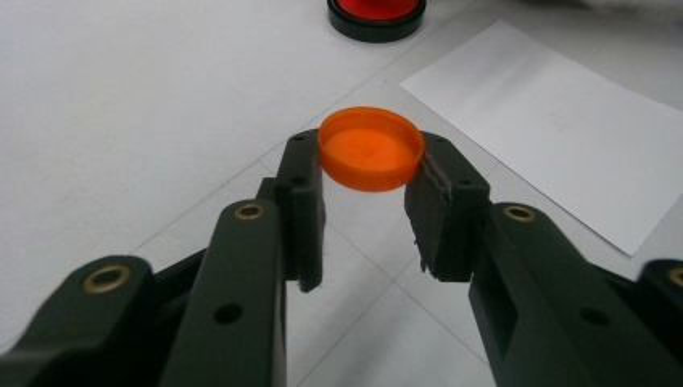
Give the 3D distance separating the spot at pixel 498,257 and the spot at pixel 542,84. Measure in cm. Approximately 18.9 cm
camera to the orange round cap near 371,147 distance pls
Measure in cm. Approximately 10.5 cm
distance camera the spot at pixel 126,116
Measure in cm. Approximately 19.9 cm
